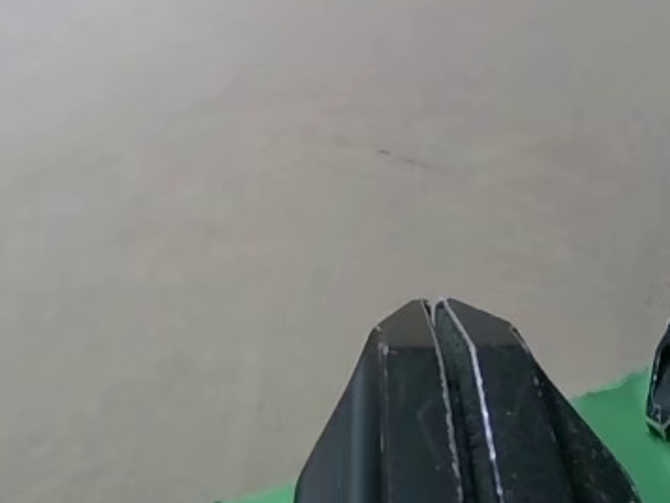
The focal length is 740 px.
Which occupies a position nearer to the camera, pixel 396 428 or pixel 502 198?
pixel 396 428

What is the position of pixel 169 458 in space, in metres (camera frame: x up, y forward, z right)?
(-0.041, 0.147, -0.033)

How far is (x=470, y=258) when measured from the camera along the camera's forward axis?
0.620 feet

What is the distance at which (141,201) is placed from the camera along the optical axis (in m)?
0.191

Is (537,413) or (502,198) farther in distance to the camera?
(502,198)

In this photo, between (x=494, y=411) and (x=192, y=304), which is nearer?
(x=494, y=411)

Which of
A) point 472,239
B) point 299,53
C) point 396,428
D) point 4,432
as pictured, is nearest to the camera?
point 396,428

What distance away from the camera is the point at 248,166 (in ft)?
0.666

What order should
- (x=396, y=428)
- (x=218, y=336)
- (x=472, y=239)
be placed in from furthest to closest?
1. (x=472, y=239)
2. (x=218, y=336)
3. (x=396, y=428)

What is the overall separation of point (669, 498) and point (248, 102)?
151 mm

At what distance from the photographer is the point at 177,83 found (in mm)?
220

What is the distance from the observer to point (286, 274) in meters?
0.181

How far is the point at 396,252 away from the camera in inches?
7.43

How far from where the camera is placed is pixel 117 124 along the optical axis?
207mm

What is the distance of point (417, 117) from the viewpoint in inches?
8.71

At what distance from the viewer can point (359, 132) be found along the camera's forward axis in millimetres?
215

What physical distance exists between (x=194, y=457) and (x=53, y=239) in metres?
0.067

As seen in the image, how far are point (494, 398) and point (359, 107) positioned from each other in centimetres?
16.4

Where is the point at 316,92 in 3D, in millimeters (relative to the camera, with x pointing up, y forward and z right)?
(47, 224, -5)

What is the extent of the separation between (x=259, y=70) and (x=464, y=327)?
0.166 m

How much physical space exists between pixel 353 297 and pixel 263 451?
45mm

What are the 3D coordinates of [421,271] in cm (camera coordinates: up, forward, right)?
(-0.5, 18.5, 2.2)

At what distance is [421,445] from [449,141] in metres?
0.163
